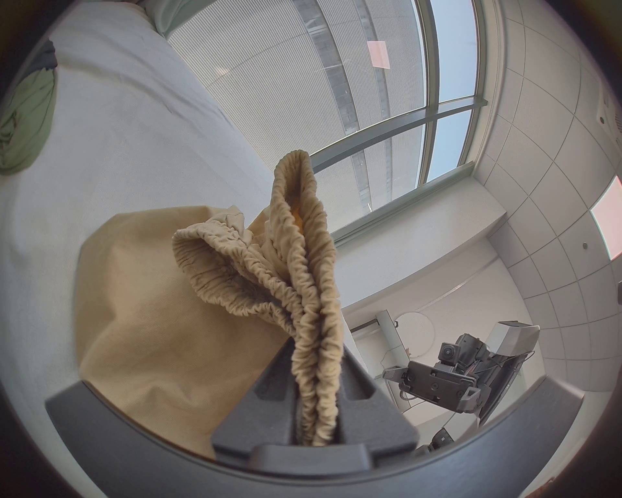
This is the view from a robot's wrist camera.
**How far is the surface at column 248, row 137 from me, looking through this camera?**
101.3 cm

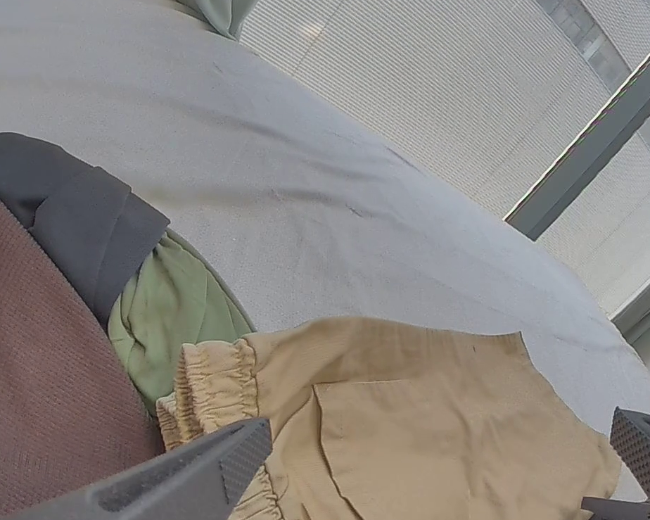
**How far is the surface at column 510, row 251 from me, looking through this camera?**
94.9 cm

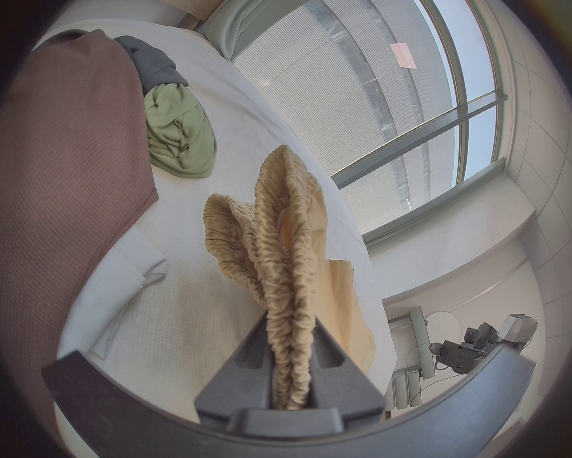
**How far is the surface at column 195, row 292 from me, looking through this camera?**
11.4 cm

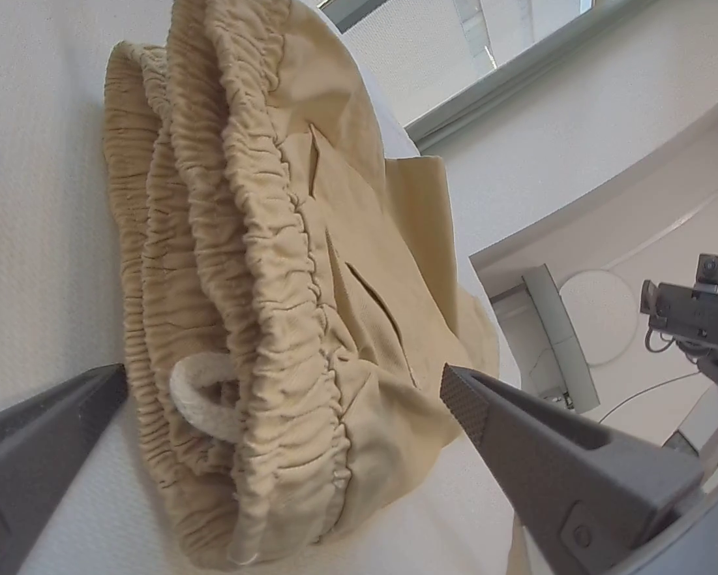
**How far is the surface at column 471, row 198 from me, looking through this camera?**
203.3 cm

